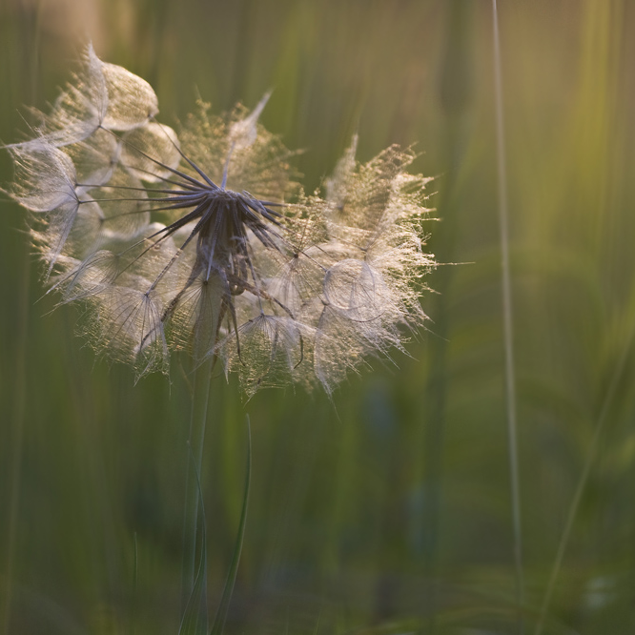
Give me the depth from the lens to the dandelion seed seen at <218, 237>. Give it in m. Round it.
0.10 meters or so.
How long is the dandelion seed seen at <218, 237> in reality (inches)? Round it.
Roughly 3 inches at its longest.
